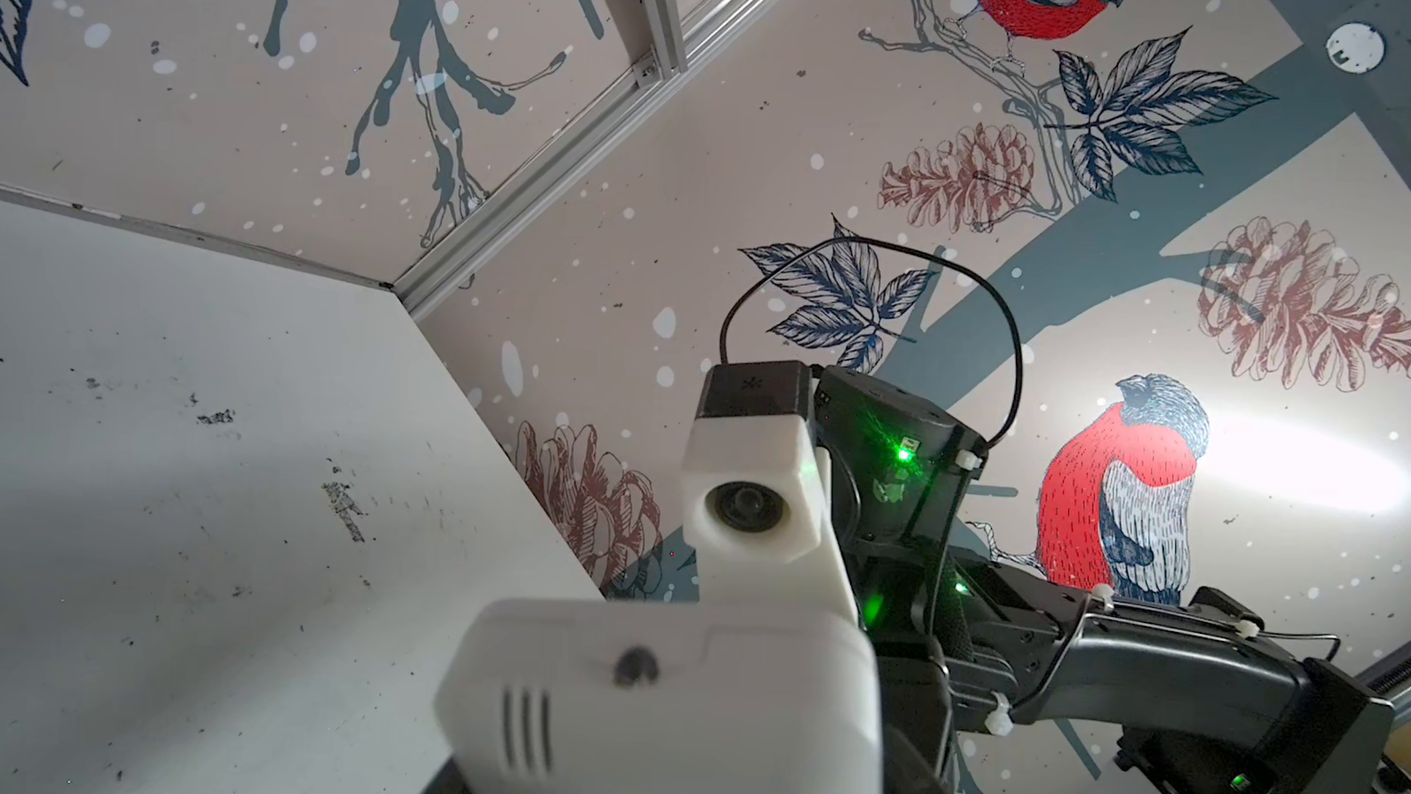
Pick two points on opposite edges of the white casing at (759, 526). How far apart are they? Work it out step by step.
Actual size ≈ 3.8 cm
Edge pixels: (689, 543), (829, 510)
Apparent size = √((829 − 689)² + (543 − 510)²) = 144 px
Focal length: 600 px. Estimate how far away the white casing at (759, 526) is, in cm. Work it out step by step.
Depth = focal length × actual size ÷ apparent size = 600 × 3.8 ÷ 144 = 15.8 cm
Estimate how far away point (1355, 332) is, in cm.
64.6
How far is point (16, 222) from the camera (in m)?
0.328
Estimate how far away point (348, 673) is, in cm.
33.8
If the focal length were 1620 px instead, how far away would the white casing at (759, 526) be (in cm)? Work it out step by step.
Depth = focal length × actual size ÷ apparent size = 1620 × 3.8 ÷ 144 = 42.8 cm
